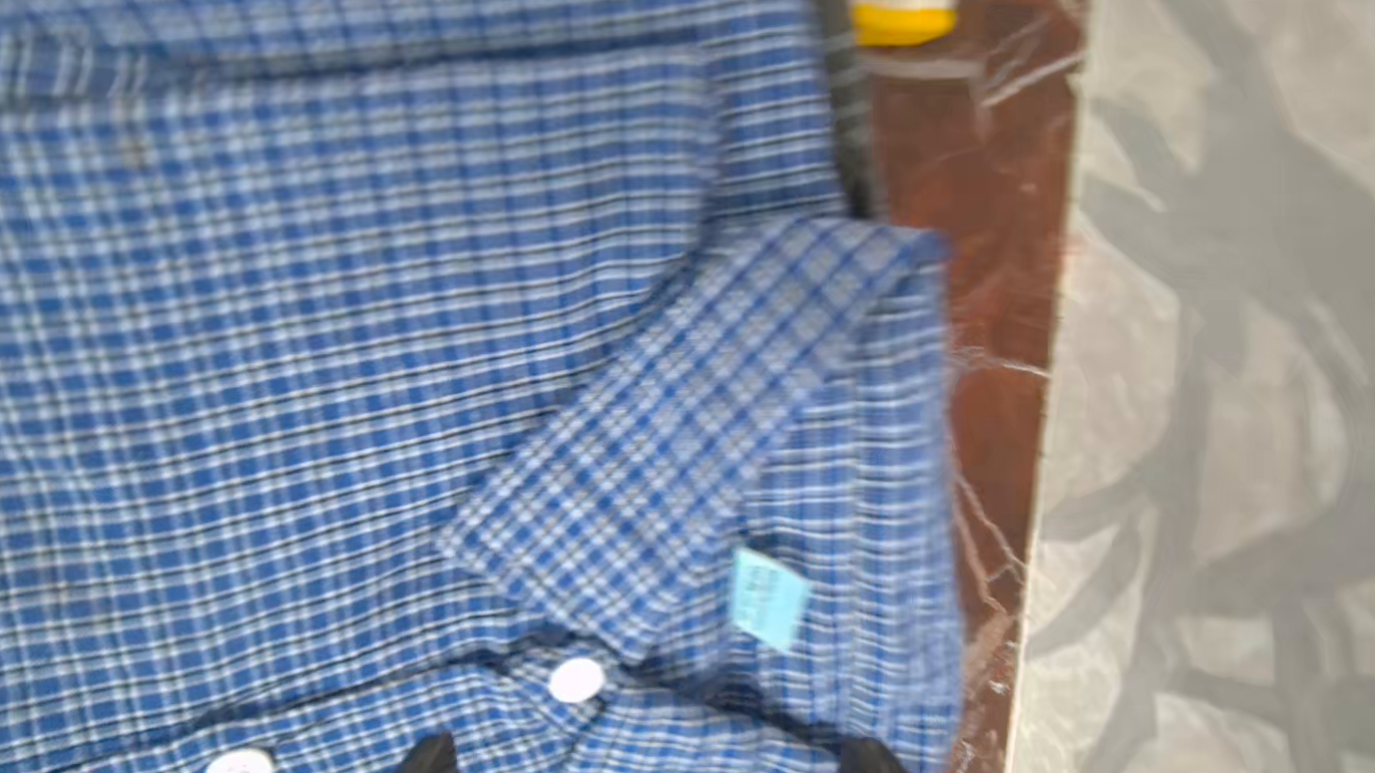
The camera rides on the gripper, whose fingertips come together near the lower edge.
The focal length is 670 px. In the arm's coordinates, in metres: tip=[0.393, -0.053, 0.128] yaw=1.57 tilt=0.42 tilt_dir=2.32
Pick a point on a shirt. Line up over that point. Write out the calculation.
Shirt: at (301, 396)
Going straight down, the gripper lands at: (563, 555)
Error right in the picture ≈ -0.055 m
Error up in the picture ≈ 0.037 m
Picture right, in the arm's axes = (cos(yaw), sin(yaw)) = (cos(1.57), sin(1.57)) = (0.001, 1.000)
Picture up, in the arm's axes = (-sin(yaw), cos(yaw)) = (-1.000, 0.001)
Move = error right × picture right + error up × picture up = -0.055 × (0.001, 1.000) + 0.037 × (-1.000, 0.001) = (-0.037, -0.055) m
Goal = tip + move = (0.393, -0.053) + (-0.037, -0.055) = (0.356, -0.108) m
Distance to move = √((-0.037)² + (-0.055)²) = 0.066 m
Lined up before moving (within 0.02 m)? 0.066 ≥ 0.02, so no
